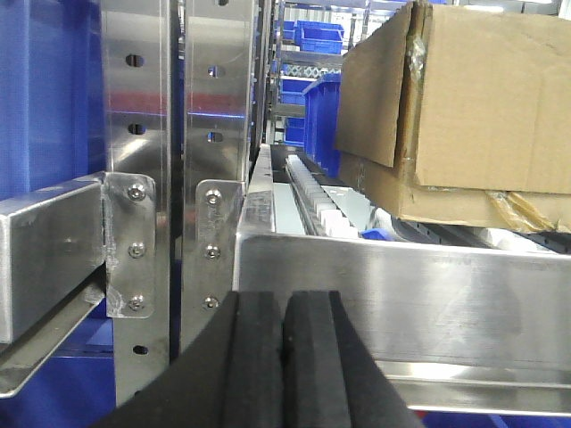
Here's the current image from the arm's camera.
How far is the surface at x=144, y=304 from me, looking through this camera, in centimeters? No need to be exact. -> Estimated at 37 cm.
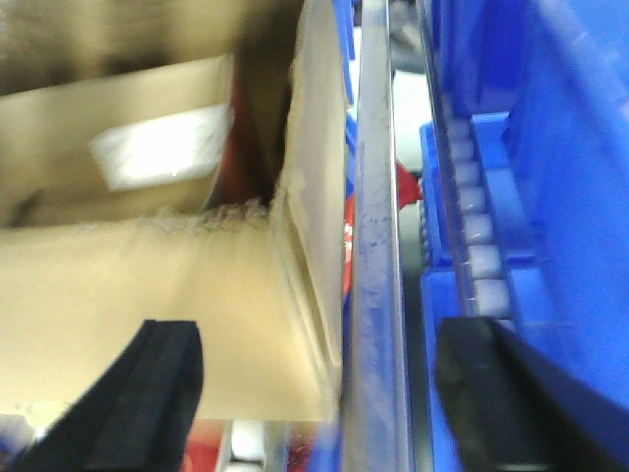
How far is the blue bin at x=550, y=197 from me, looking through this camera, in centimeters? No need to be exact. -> Estimated at 36 cm.
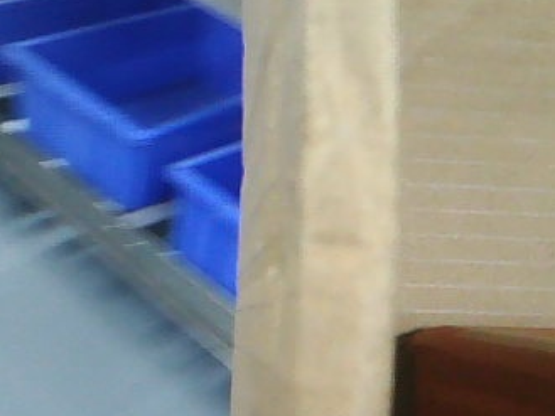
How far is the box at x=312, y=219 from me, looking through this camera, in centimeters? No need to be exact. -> Estimated at 9 cm.
